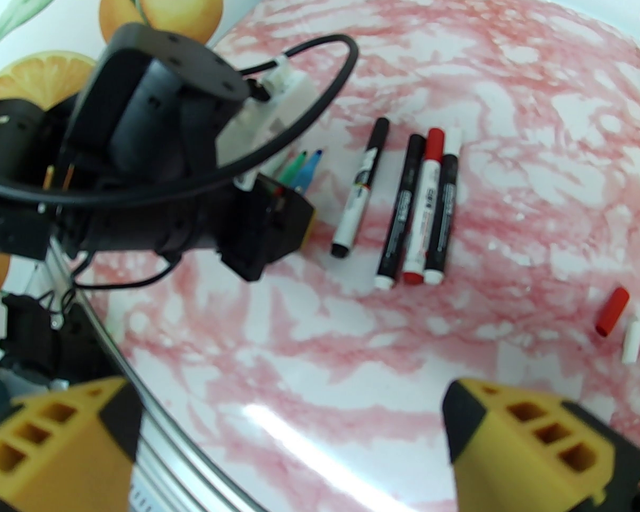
The camera depth at point (122, 12) is 16.8 inches.
In camera coordinates, point (426, 289) has a depth of 10.4 inches.
The estimated depth of point (16, 311) from the camera is 9.5 inches.
The camera depth at point (202, 177) is 5.6 inches.
